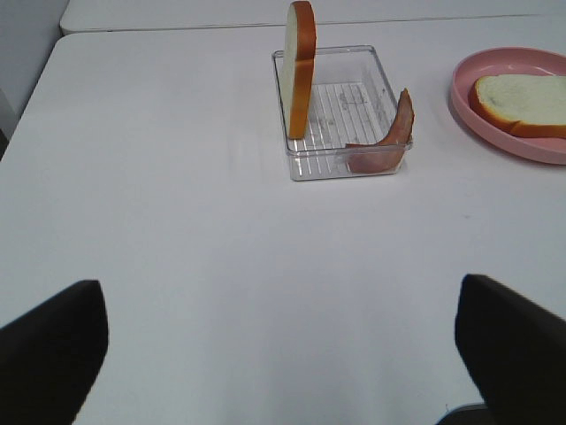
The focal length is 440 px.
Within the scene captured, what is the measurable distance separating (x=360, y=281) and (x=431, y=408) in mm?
116

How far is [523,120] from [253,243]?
0.345 metres

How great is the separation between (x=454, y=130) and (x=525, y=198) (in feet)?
0.390

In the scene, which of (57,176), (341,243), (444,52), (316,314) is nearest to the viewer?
(316,314)

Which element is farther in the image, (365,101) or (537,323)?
(365,101)

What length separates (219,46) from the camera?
662 mm

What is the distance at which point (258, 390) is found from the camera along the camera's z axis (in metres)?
0.343

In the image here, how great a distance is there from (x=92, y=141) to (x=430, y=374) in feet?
1.440

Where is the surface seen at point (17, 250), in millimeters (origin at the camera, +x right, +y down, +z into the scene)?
(-256, 55, 427)

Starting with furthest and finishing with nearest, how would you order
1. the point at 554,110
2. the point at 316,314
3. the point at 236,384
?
the point at 554,110
the point at 316,314
the point at 236,384

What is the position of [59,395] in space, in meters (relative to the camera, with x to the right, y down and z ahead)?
(-0.049, 0.044, 0.097)

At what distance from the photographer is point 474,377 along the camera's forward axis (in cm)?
11.3

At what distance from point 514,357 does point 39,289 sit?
0.410 metres

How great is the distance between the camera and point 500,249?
0.429 m

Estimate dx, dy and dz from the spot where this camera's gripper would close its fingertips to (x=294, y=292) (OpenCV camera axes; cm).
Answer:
(1.3, 5.9, 27.8)

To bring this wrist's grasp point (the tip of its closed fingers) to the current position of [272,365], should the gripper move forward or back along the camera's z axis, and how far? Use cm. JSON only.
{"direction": "forward", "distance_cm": 23.5}

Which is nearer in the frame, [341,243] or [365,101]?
[341,243]

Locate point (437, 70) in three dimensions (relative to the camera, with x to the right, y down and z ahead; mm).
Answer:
(222, -174, 624)

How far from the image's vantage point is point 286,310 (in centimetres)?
38.7

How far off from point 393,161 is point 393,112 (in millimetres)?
69

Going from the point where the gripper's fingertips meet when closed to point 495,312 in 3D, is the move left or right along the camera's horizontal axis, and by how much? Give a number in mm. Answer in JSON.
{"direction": "right", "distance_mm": 50}

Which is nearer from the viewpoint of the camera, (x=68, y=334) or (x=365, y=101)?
(x=68, y=334)

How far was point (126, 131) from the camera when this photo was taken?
53.9 cm

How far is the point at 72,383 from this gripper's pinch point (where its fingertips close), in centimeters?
5.3

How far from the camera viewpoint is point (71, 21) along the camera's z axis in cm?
70.0

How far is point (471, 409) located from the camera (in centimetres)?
33.7

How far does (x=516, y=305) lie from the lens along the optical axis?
98 millimetres
